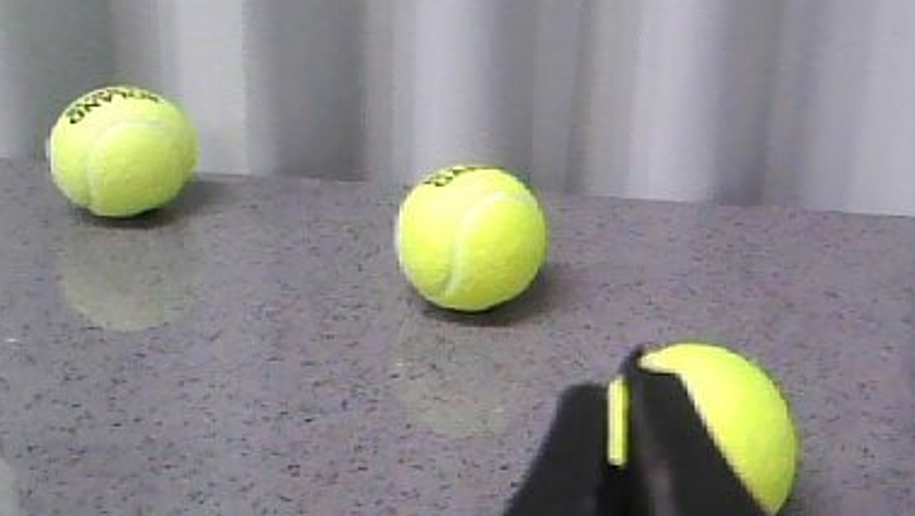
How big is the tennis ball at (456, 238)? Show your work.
Physical size ≈ 6.7 cm
Edge pixels: (395, 238), (545, 238)
Size in pixels = 545 − 395 = 150 px
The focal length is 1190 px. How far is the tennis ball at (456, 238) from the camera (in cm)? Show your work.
Distance = focal length × physical size / size in pixels = 1190 × 6.7 / 150 = 53.2 cm
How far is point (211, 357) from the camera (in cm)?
49.4
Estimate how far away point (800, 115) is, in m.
0.707
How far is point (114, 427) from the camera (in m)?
0.443
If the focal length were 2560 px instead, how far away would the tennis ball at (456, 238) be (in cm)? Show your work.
Distance = focal length × physical size / size in pixels = 2560 × 6.7 / 150 = 114.3 cm
